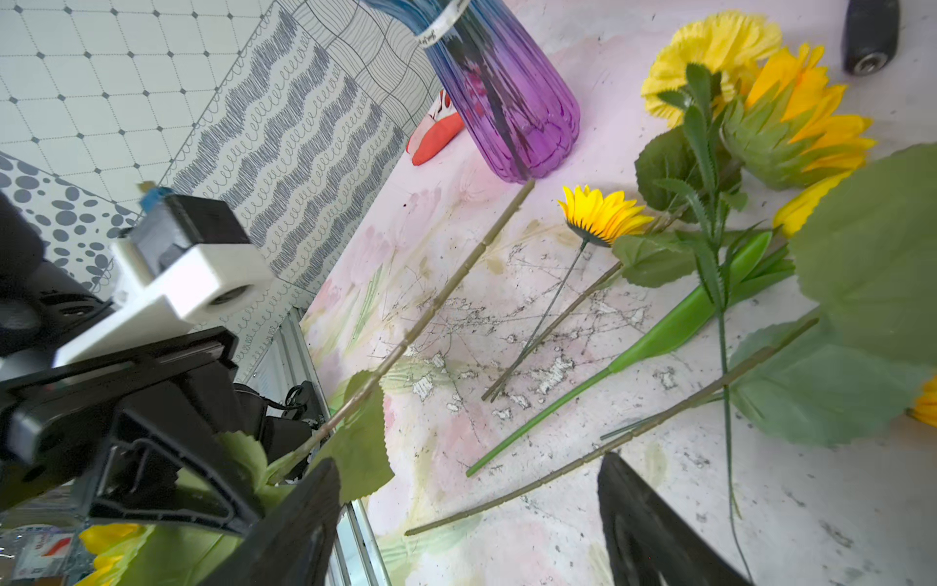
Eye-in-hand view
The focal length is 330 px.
> If crop_x is updated from the vase's center x to the big sunflower located at (795, 145)'s center x, does the crop move toward the left or right?
right
> To have a horizontal scan of the image reach the vase only after the big sunflower located at (795, 145), should it begin at the left or right edge?
right
> If the true camera distance of the vase were mistakenly recorded as the distance of the big sunflower located at (795, 145), would the recorded value for the big sunflower located at (795, 145) be too low or too high?
too high
> Looking from the bottom of the picture upward, is the vase seen later than the small sunflower located at (600, 218)?
yes
